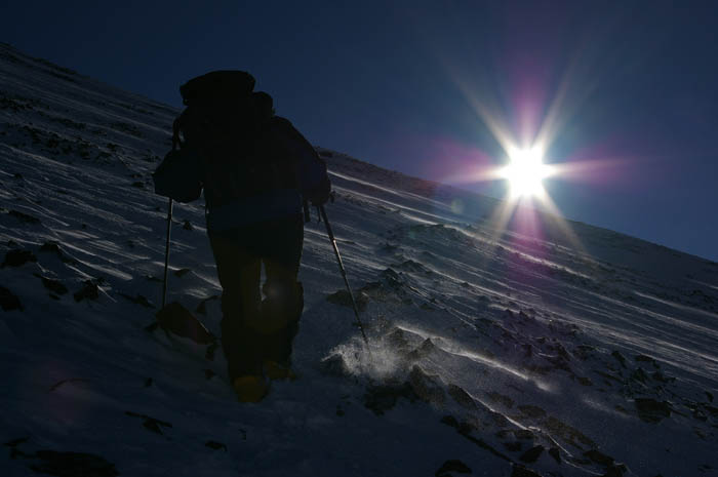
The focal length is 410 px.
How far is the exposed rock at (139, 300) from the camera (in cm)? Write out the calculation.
Edges: (119, 294), (155, 306)
Actual size ≈ 33.8 cm
Size in the image = √((155 - 119)² + (306 - 294)²) = 38 px
Distance = focal length · actual size / size in the image = 410 · 33.8 / 38 = 364.7 cm
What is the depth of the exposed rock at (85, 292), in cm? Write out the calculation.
Edges: (73, 294), (99, 293)
Actual size ≈ 21.4 cm
Size in the image = √((99 - 73)² + (294 - 293)²) = 26 px
Distance = focal length · actual size / size in the image = 410 · 21.4 / 26 = 337.5 cm
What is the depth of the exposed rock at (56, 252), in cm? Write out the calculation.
Edges: (41, 244), (77, 261)
Actual size ≈ 36.4 cm
Size in the image = √((77 - 41)² + (261 - 244)²) = 40 px
Distance = focal length · actual size / size in the image = 410 · 36.4 / 40 = 373.1 cm
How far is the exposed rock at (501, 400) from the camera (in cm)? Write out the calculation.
Edges: (486, 393), (513, 404)
Actual size ≈ 26.4 cm
Size in the image = √((513 - 486)² + (404 - 393)²) = 29 px
Distance = focal length · actual size / size in the image = 410 · 26.4 / 29 = 373.2 cm
